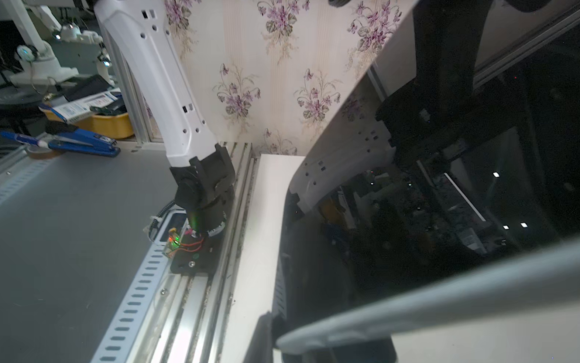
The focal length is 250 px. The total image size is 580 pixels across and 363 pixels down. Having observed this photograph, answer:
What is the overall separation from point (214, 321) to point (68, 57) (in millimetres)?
1110

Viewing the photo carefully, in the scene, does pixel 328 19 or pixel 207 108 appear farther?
pixel 207 108

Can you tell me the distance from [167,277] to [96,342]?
10.6cm

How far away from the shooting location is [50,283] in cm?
35.9

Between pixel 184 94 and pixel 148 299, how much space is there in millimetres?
275

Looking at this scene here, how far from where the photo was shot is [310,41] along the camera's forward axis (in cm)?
59.1

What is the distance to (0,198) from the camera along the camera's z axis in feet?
1.599

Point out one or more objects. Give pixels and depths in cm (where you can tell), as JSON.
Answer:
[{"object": "phone case", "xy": [465, 291]}, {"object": "white bench", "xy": [261, 206], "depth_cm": 51.9}, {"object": "black handset", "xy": [360, 350]}]

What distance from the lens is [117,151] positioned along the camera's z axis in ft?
2.064

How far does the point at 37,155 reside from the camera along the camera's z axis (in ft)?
1.953

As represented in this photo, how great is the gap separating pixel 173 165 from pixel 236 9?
38.5cm

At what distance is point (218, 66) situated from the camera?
2.015ft

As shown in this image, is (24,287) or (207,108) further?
(207,108)

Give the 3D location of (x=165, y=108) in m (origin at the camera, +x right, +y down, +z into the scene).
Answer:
(-0.162, -0.088, 0.323)

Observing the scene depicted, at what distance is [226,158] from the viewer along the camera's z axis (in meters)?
0.394

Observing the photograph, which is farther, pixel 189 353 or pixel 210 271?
pixel 210 271

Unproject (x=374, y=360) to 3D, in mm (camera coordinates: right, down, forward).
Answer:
(104, 208, 304)

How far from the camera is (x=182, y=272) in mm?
383
